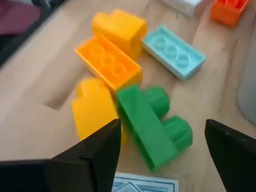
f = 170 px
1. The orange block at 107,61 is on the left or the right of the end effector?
left
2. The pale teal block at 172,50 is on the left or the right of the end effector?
right
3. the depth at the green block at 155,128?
120 mm
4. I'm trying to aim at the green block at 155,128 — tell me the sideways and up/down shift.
left: 6 mm, down: 7 mm
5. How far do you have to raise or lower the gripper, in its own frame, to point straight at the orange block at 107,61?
up: 30 mm
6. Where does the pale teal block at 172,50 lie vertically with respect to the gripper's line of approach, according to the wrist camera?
up: 38 mm
